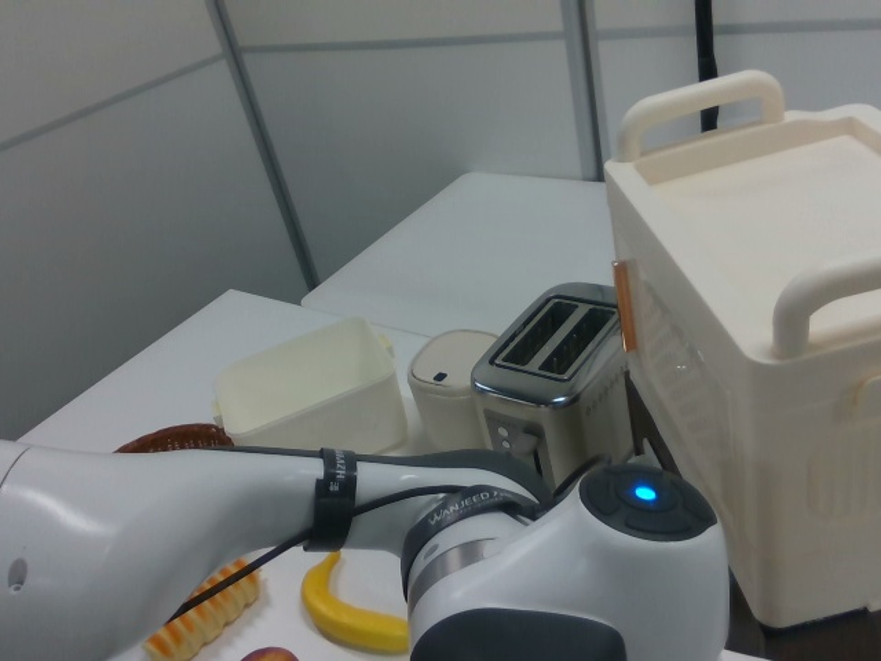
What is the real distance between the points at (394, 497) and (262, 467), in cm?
8.6
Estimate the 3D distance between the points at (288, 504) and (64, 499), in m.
0.141
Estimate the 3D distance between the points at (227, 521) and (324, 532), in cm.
7.3
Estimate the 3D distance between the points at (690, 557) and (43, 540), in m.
0.311
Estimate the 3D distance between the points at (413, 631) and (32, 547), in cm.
19.6
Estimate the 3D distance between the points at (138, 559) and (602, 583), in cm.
23.0
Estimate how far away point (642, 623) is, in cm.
42.5
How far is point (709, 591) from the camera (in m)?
0.426
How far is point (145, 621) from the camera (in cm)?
42.2
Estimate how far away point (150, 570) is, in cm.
41.4
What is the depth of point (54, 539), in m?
0.391
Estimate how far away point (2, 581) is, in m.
0.383
